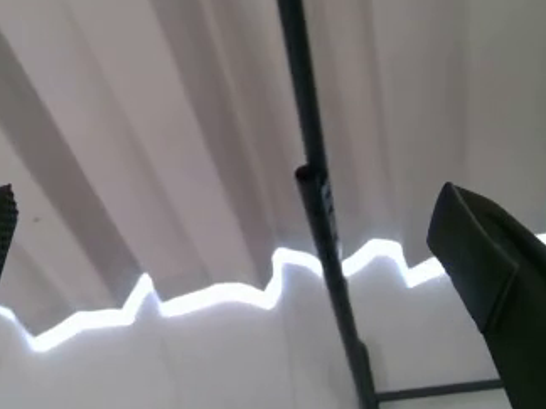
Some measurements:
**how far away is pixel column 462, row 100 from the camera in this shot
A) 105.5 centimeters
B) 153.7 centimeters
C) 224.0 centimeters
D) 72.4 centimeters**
A)

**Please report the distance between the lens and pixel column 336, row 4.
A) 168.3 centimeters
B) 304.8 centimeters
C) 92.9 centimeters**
C)

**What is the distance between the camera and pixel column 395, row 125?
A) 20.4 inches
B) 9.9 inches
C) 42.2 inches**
C)

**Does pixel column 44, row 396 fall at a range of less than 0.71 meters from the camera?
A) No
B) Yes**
A)

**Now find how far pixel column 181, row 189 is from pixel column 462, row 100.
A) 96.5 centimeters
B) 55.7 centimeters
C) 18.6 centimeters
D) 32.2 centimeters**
B)

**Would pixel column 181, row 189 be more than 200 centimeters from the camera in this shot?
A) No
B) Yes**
A)

